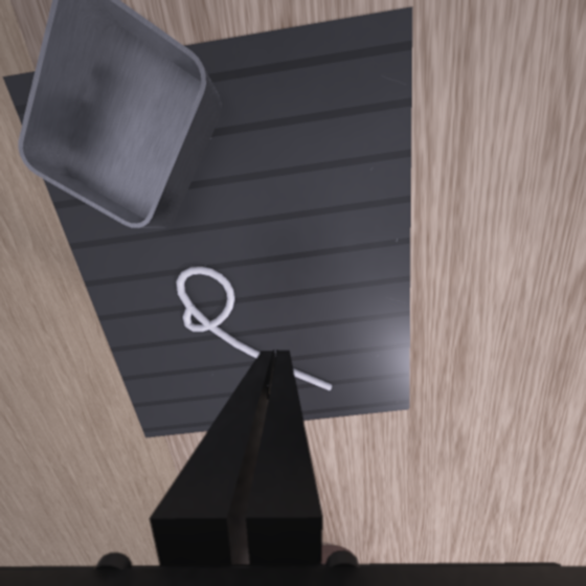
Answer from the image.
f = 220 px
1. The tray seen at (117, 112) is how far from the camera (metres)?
Around 0.187 metres.
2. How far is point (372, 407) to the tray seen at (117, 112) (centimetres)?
About 38.8 centimetres, straight-line.
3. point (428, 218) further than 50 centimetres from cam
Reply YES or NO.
NO.
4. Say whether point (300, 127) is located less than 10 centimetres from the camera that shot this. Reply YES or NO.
NO.
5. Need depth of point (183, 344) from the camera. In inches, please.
I'd say 9.8 inches.
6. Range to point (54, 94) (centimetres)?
Somewhere near 16.6 centimetres.
